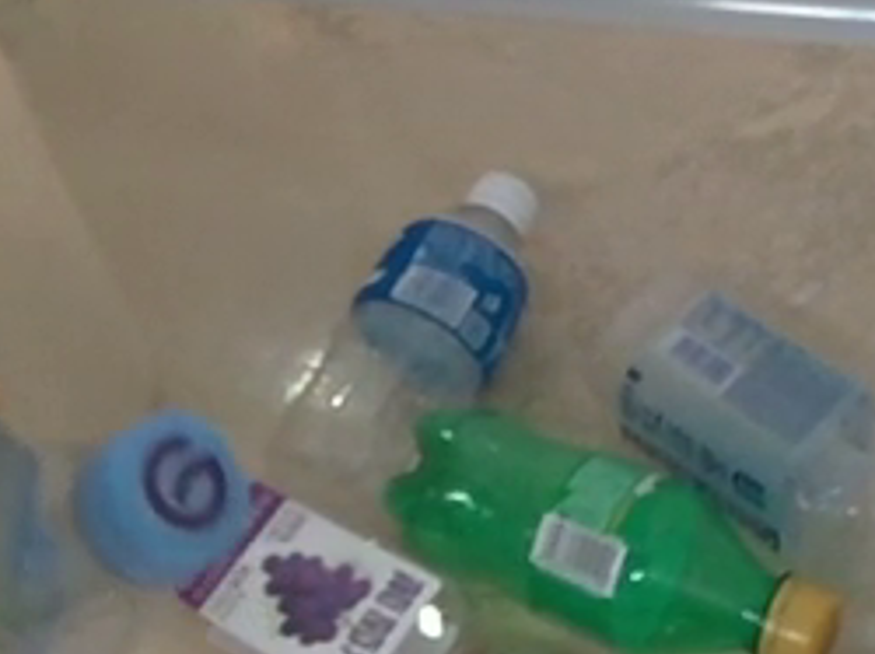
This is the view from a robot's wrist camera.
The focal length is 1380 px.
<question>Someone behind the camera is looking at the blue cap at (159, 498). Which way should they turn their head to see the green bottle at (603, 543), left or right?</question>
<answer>right</answer>
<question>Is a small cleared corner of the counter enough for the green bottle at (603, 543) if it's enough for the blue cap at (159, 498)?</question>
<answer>no</answer>
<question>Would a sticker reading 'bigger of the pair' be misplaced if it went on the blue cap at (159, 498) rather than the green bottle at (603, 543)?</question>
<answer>yes</answer>
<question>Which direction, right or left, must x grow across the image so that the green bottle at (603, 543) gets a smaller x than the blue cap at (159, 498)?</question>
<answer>left</answer>
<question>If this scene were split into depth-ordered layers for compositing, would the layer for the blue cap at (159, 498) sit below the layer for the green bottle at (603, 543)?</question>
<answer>no</answer>
